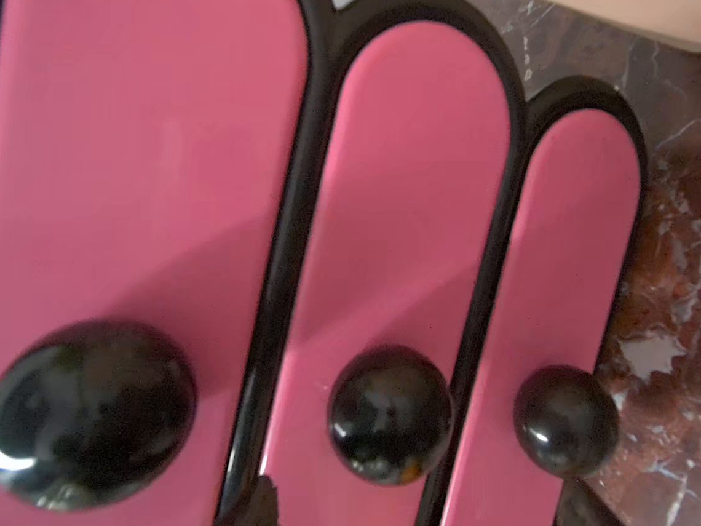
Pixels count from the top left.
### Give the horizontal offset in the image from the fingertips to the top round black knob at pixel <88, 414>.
Around 5.3 centimetres to the left.

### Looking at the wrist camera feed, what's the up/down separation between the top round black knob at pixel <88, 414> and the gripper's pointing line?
3.7 centimetres up.

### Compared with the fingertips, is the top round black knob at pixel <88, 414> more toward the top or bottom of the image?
The top round black knob at pixel <88, 414> is nearer the top of the image than the fingertips.

